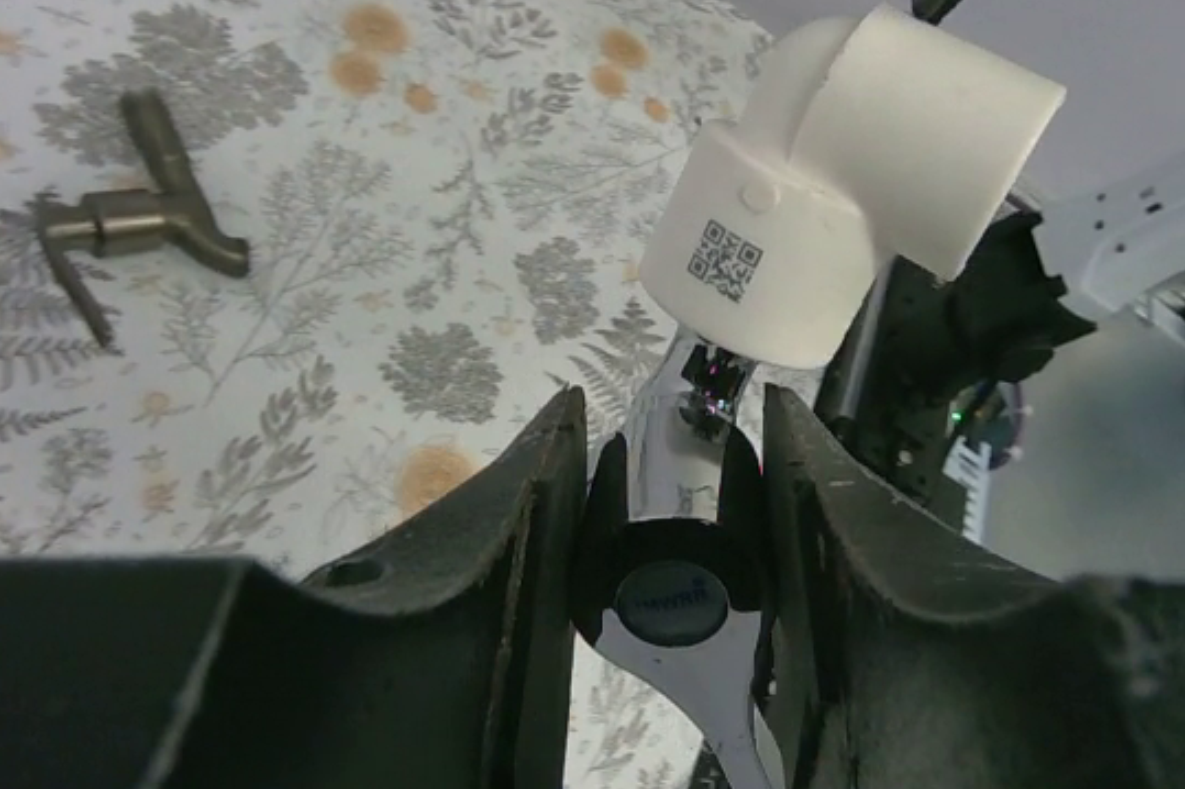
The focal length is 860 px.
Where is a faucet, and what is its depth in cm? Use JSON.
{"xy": [111, 223], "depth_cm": 37.0}
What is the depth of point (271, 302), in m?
0.419
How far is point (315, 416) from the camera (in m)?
0.405
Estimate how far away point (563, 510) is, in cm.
9.0
